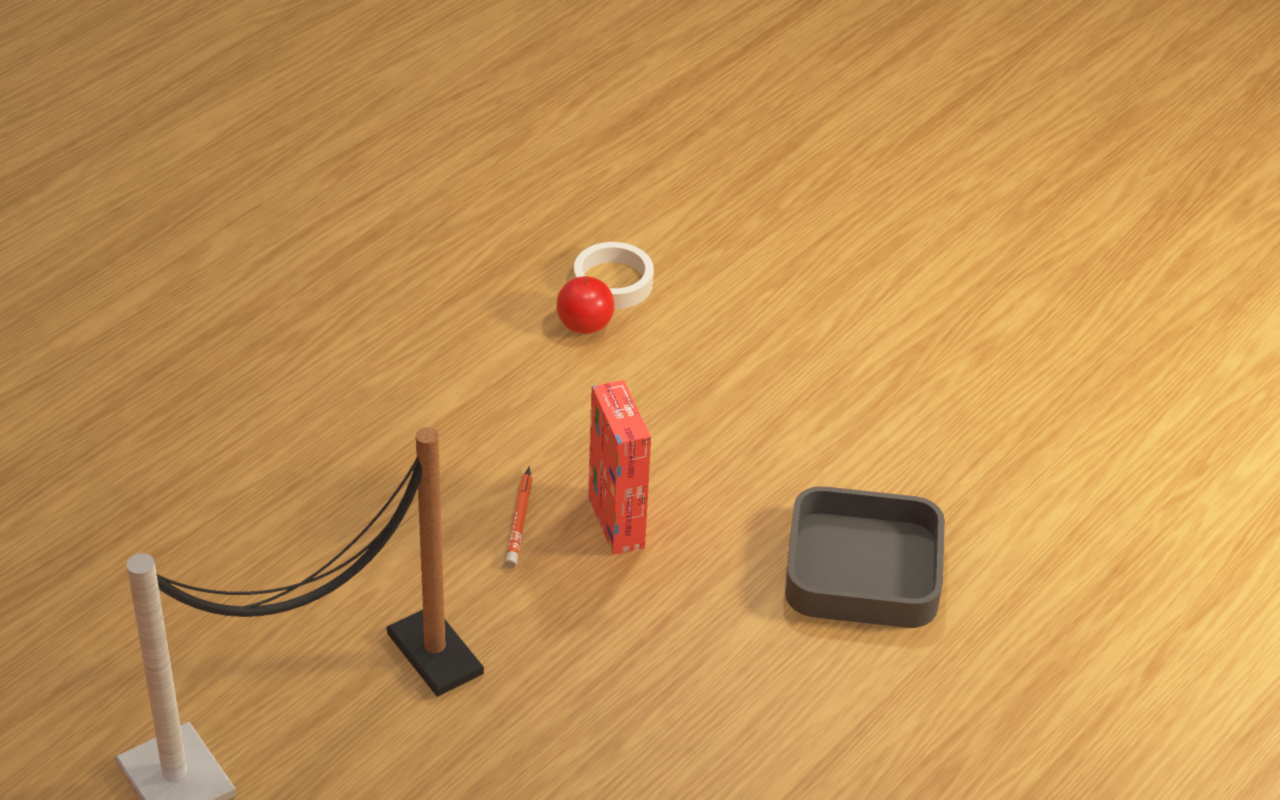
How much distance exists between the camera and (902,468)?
2636 mm

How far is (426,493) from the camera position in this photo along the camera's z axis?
223.8cm

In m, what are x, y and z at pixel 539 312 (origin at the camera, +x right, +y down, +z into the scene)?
(-0.119, -0.104, 2.802)

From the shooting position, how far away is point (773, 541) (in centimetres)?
254.9

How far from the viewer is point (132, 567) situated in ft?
6.795

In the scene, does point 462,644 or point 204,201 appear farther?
point 204,201

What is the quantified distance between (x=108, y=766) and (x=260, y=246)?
0.789m

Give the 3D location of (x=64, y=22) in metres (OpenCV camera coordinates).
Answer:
(-0.778, -0.510, 3.191)

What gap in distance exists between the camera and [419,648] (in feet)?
7.886

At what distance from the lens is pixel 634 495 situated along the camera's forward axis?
8.107 feet

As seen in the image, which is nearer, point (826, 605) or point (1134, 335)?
point (826, 605)

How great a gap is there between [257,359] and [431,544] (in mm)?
534

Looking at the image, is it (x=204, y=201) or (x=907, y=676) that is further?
(x=204, y=201)

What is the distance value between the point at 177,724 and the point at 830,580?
707 mm

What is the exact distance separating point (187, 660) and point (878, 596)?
71.1 cm

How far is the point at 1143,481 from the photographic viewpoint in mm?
2635

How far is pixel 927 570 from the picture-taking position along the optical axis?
2.522 m

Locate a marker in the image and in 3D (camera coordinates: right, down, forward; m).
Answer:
[519,519], at (-0.130, 0.129, 2.542)
